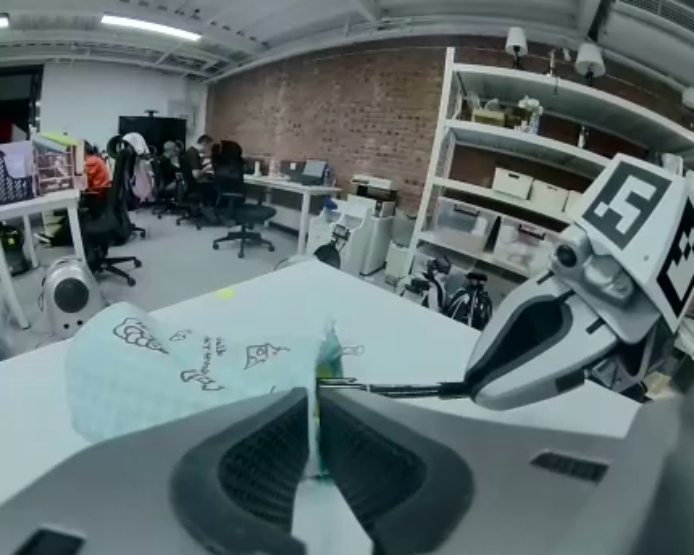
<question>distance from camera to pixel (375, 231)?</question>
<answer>214.3 cm.</answer>
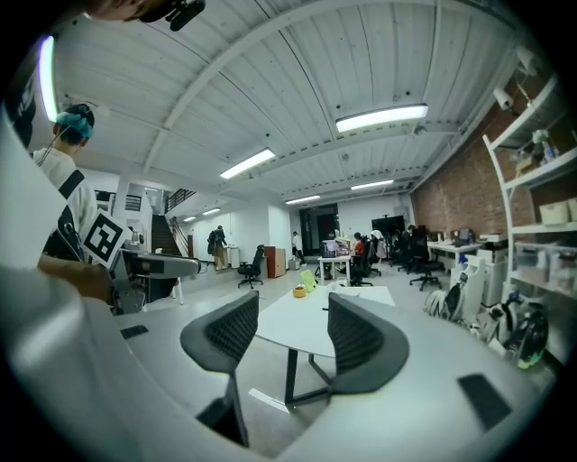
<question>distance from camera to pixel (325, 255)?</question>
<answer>250.2 cm.</answer>
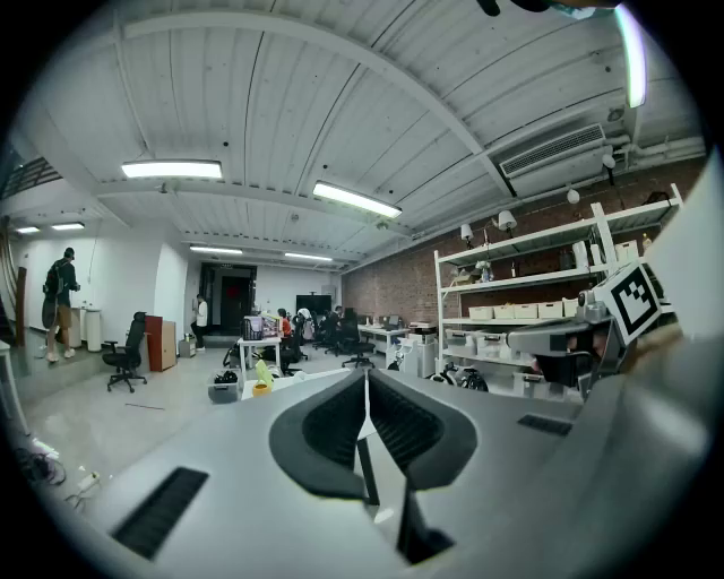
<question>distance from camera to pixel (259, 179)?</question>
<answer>182.2 cm.</answer>
